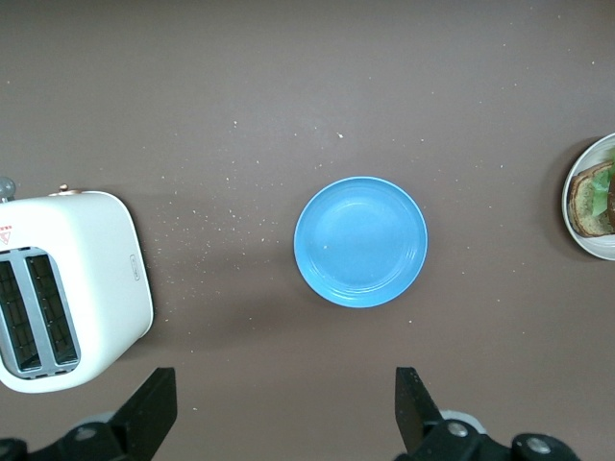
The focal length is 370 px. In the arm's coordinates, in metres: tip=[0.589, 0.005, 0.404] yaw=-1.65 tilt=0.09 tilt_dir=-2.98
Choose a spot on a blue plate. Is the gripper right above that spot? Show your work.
Blue plate: pixel (361, 230)
Going straight down, the gripper lands at: (298, 230)
Offset right in the picture ≈ 0.096 m
Offset up in the picture ≈ -0.004 m
Picture right, in the arm's axes = (cos(yaw), sin(yaw)) = (cos(-1.65), sin(-1.65)) = (-0.079, -0.997)
Picture up, in the arm's axes = (-sin(yaw), cos(yaw)) = (0.997, -0.079)
Move = offset right × picture right + offset up × picture up = 0.096 × (-0.079, -0.997) + (-0.004) × (0.997, -0.079) = (-0.012, -0.095) m
Goal = tip + move = (0.589, 0.005) + (-0.012, -0.095) = (0.577, -0.090) m
Distance to move = √((-0.012)² + (-0.095)²) = 0.096 m
Lined up (within 0.02 m)? 0.096 ≥ 0.02, so no
